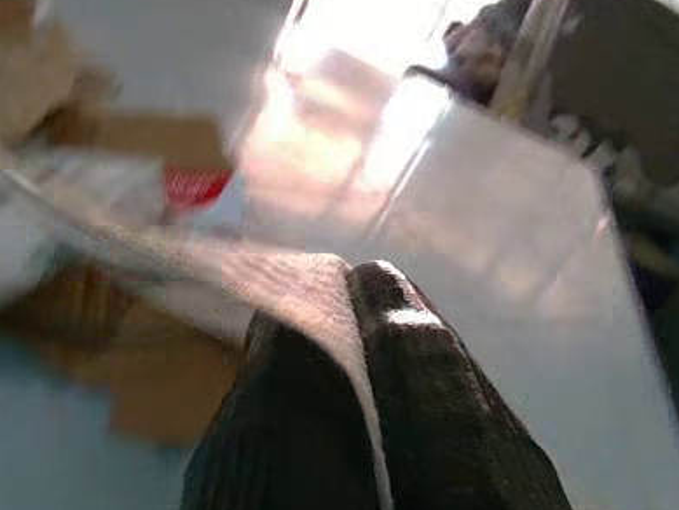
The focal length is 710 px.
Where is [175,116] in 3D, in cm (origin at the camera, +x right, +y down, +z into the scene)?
(-7.0, -5.9, 29.7)

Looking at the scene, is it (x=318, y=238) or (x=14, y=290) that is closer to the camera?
(x=14, y=290)

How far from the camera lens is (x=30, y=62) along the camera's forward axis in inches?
11.00

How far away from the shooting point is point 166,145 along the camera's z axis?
10.97 inches

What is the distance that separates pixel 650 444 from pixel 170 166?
24.3cm

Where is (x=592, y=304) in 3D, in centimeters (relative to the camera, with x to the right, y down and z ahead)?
(15.3, 3.0, 44.5)

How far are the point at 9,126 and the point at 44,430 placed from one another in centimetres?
11.6

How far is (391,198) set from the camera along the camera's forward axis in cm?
44.6

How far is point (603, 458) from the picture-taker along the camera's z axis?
0.30 m

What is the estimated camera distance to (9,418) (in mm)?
169

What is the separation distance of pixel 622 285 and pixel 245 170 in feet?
0.93

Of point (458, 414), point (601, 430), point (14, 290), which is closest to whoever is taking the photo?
point (458, 414)

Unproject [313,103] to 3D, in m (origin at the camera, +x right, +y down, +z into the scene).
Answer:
(-0.020, -0.116, 0.540)

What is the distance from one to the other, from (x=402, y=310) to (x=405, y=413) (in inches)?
0.55

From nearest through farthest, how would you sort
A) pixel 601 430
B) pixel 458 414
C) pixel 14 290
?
pixel 458 414, pixel 14 290, pixel 601 430

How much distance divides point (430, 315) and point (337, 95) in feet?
1.75

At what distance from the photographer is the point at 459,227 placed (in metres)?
0.46

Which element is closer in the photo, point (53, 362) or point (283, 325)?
point (283, 325)

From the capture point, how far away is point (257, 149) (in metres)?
0.41

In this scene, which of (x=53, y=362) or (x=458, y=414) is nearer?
(x=458, y=414)

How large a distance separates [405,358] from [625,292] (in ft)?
1.52

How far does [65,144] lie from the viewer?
10.06 inches

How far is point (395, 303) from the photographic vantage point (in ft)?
0.25
